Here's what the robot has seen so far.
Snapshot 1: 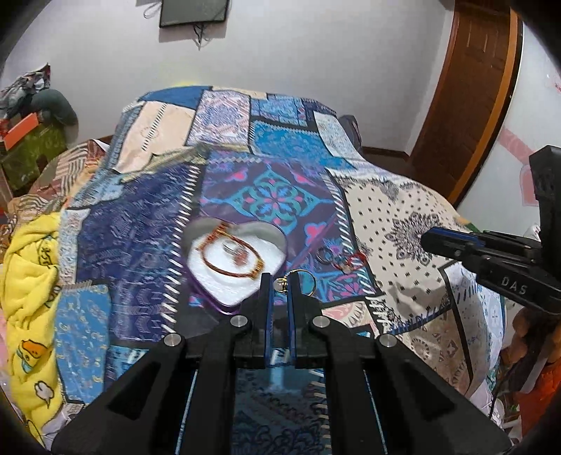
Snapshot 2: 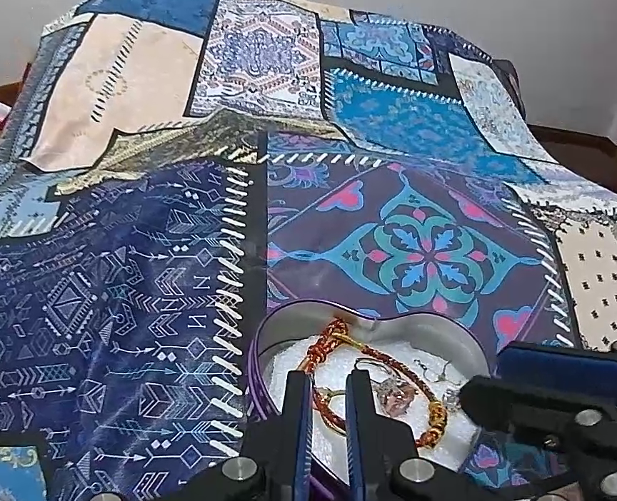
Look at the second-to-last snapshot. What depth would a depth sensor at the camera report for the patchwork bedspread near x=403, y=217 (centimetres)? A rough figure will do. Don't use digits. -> Thirty-one centimetres.
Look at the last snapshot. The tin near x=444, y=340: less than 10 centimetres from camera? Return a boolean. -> False
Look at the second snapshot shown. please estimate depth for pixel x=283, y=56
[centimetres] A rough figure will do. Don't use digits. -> Fifty-seven centimetres.
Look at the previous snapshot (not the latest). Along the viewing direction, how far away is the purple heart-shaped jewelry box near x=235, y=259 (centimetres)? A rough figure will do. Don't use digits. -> Eighteen centimetres.
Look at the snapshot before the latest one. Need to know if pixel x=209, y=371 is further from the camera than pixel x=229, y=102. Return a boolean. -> False
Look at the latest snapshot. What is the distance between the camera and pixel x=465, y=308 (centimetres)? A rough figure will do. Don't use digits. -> Twenty-three centimetres.
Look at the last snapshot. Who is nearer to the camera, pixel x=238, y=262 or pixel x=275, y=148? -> Pixel x=238, y=262.
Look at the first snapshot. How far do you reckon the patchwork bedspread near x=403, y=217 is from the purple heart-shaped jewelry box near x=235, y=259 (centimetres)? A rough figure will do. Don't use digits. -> Twenty-seven centimetres.
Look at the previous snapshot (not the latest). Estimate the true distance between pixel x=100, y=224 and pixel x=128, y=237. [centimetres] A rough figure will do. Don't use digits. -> Eight centimetres.
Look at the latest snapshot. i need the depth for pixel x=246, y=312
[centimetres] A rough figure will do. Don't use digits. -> Twenty-one centimetres.
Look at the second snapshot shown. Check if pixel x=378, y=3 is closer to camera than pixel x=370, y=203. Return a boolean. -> False
